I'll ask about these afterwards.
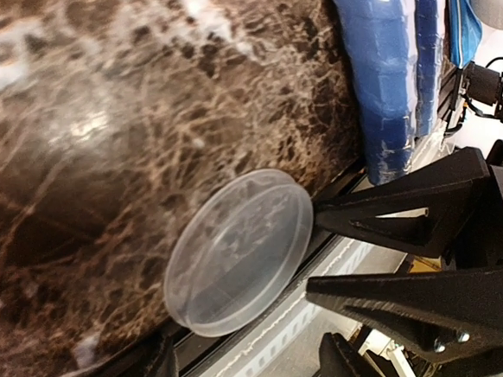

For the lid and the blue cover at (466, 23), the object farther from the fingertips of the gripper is the blue cover.
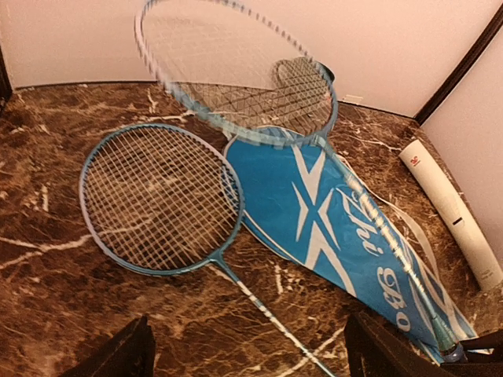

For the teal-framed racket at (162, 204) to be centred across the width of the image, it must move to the right.
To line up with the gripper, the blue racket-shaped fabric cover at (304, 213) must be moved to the left in this image.
